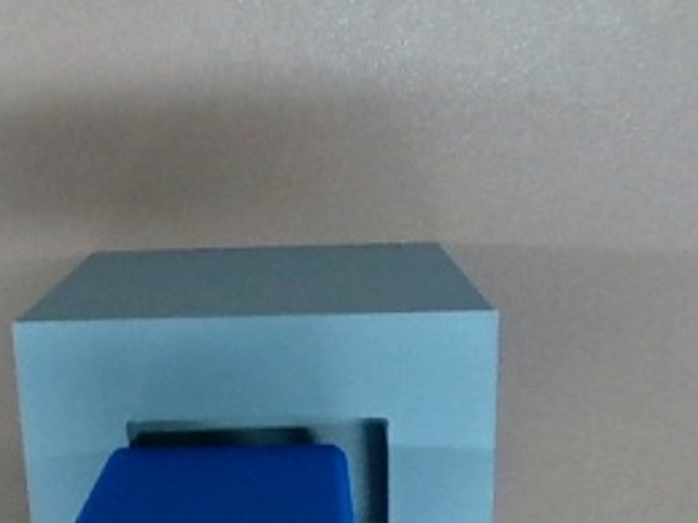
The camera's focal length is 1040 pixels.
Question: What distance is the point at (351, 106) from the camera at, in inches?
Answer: The distance from the camera to the point at (351, 106) is 10.4 inches.

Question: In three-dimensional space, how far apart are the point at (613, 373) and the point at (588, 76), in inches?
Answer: The point at (613, 373) and the point at (588, 76) sit about 3.0 inches from each other.

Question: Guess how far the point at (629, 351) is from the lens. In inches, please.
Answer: Measured from the camera, the point at (629, 351) is 11.0 inches away.

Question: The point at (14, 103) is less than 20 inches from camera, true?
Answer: yes

